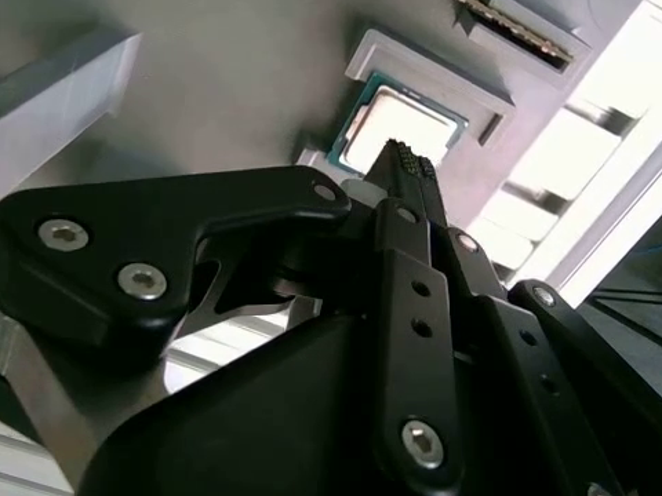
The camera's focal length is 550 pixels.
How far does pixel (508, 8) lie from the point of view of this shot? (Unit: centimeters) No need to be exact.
Pixel (508, 8) sits about 15 cm away.
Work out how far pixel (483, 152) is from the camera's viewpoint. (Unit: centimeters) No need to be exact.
20 cm, roughly.
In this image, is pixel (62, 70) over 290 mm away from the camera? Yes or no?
no
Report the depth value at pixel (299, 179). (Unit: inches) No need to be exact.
Close to 5 in.
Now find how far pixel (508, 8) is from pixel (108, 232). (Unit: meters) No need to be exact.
I'd say 0.12 m.
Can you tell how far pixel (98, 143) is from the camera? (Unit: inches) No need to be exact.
That's 8 in.
